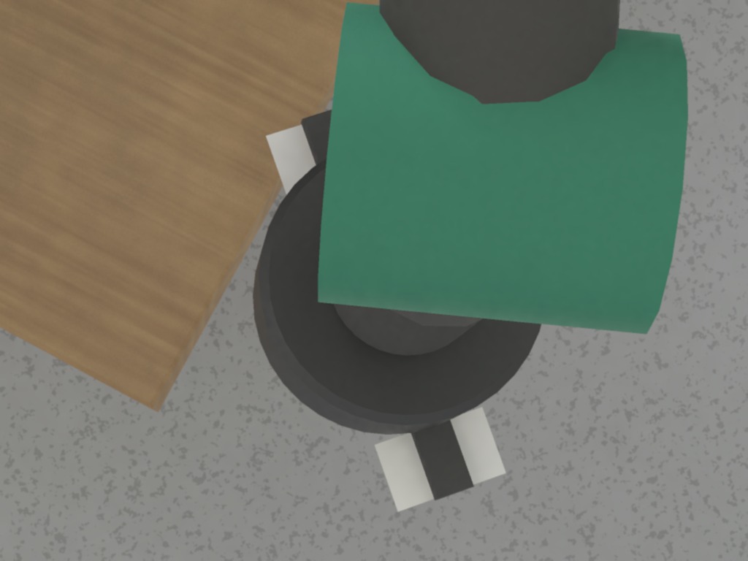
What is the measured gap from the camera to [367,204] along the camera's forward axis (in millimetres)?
327

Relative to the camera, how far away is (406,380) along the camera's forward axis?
0.49 metres

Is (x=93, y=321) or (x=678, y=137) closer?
(x=678, y=137)

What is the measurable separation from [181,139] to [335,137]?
1.702ft

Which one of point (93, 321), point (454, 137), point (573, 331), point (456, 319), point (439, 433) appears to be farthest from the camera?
point (573, 331)

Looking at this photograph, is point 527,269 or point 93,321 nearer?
point 527,269

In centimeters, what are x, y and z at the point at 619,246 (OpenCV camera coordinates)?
(4.7, -0.7, 32.8)

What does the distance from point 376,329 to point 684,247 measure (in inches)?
44.35

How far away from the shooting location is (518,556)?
151.1 centimetres

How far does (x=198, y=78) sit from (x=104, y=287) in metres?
0.11

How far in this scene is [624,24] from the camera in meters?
1.58

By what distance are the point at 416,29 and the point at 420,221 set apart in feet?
0.12

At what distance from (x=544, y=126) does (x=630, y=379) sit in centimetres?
122.9

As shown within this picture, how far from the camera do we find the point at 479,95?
32.6 centimetres

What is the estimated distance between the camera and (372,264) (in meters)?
0.34

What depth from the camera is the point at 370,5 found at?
34.6 centimetres

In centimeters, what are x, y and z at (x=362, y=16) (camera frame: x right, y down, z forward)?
(-0.2, -5.3, 34.0)

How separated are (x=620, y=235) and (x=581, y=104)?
0.03 meters

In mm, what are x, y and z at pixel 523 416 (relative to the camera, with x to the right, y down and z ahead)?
(133, 122, 1527)

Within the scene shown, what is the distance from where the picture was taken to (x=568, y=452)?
4.998 feet

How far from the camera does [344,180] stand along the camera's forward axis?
1.069 ft

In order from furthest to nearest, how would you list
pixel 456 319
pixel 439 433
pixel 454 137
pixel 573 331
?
1. pixel 573 331
2. pixel 439 433
3. pixel 456 319
4. pixel 454 137

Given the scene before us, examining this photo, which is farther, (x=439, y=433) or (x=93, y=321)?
(x=93, y=321)
